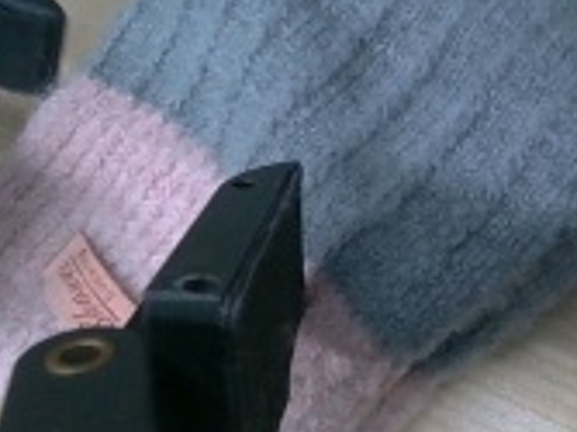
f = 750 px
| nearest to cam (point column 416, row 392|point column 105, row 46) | point column 416, row 392 |
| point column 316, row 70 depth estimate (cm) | 13 |
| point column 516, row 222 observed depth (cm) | 11 |
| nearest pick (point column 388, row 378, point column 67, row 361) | point column 67, row 361 |
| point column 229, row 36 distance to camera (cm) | 14 |
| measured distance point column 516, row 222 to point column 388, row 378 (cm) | 3 |
